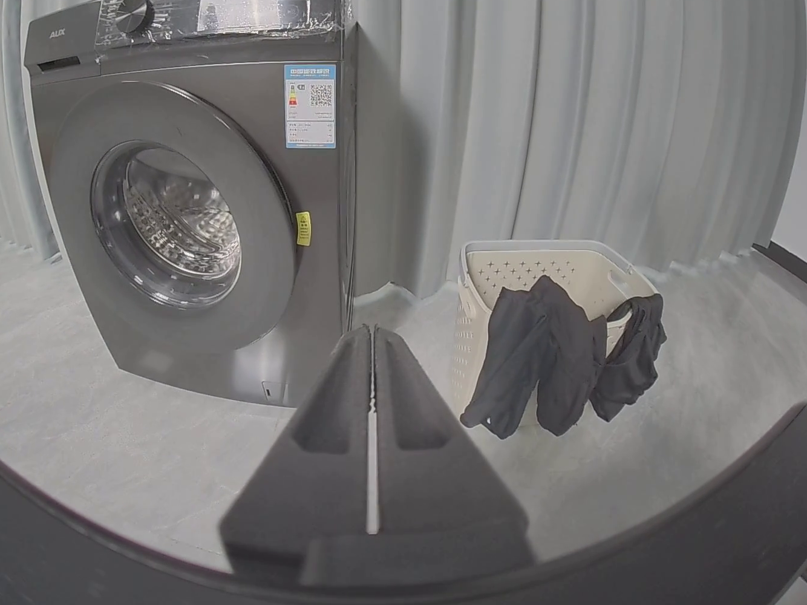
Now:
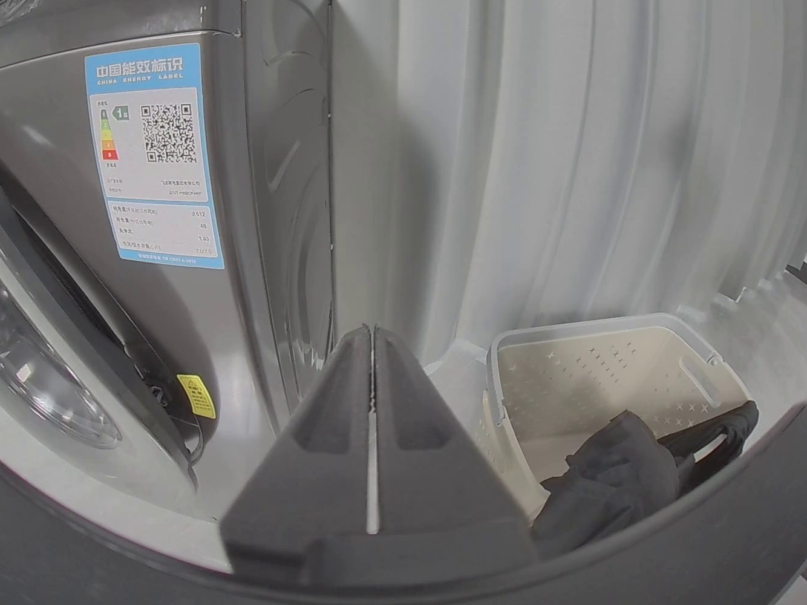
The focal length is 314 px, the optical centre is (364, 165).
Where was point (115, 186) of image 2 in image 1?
[293, 115]
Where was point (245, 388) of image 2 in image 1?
[331, 217]
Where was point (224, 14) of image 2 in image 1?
[342, 55]
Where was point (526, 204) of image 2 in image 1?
[492, 168]
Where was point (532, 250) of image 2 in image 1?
[499, 203]
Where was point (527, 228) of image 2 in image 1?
[494, 186]
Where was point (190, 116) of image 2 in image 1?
[330, 90]
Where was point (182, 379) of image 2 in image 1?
[298, 217]
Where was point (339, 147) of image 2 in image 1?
[361, 125]
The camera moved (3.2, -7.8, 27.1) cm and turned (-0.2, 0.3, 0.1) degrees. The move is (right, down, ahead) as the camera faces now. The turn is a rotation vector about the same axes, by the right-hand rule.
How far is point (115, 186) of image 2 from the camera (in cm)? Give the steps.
Same point in image 1: (293, 115)
Lens distortion: too large to triangulate
Estimated depth ≈ 13.6 cm
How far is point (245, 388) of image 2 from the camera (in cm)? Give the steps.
Same point in image 1: (331, 217)
Lens distortion: too large to triangulate
Estimated depth ≈ 17.8 cm
